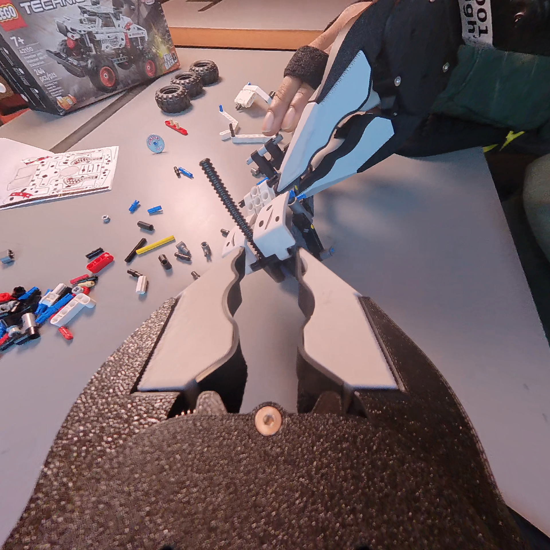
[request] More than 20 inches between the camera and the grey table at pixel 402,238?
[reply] no
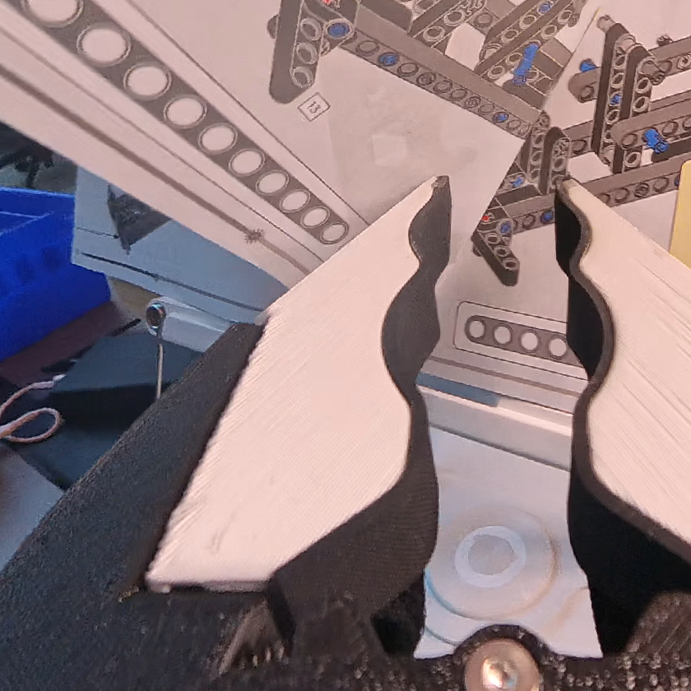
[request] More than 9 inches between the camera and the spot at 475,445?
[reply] yes
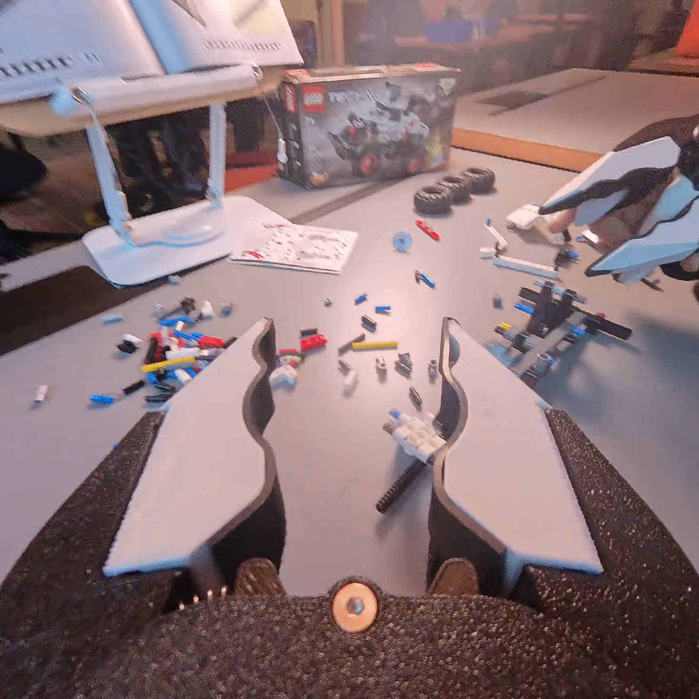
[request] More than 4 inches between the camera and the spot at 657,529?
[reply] no
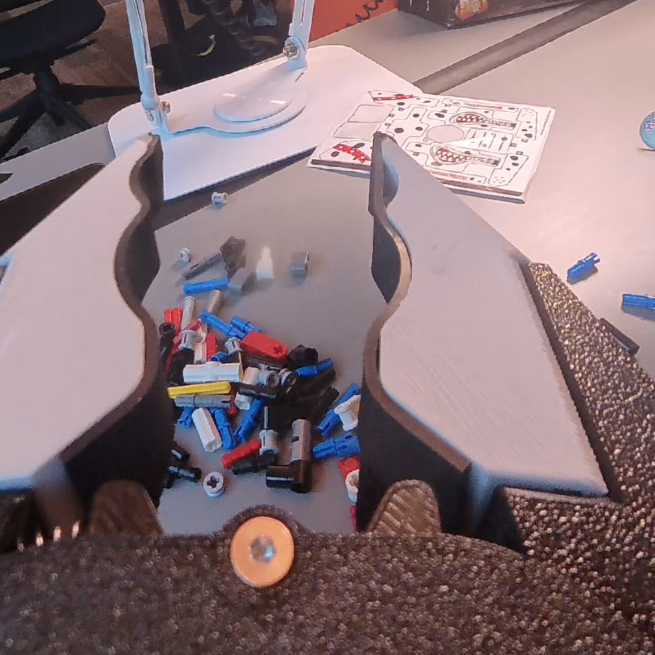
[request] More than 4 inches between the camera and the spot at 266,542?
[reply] no
